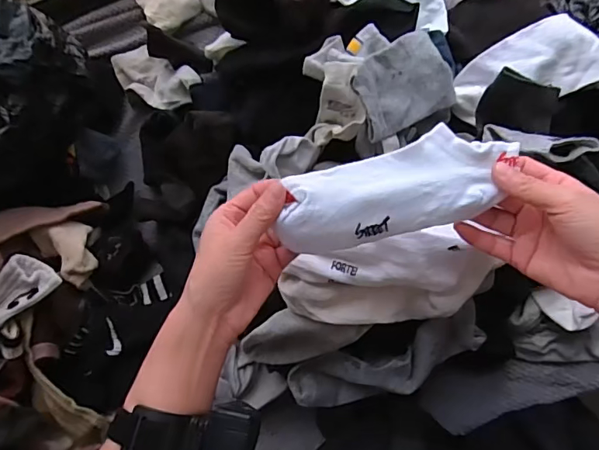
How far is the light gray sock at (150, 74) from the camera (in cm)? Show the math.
Endpoints: (111, 58), (191, 97)
Physical span ≈ 12.2 cm
Span in pixels = √((191 - 111)² + (97 - 58)²) = 89 px
Focal length ≈ 480 px
Distance from the camera = focal length · physical span / span in pixels = 480 · 12.2 / 89 = 65.8 cm
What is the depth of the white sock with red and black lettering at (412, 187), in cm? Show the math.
Endpoints: (276, 232), (519, 147)
Physical span ≈ 19.7 cm
Span in pixels = √((519 - 276)² + (232 - 147)²) = 257 px
Distance from the camera = focal length · physical span / span in pixels = 480 · 19.7 / 257 = 36.8 cm
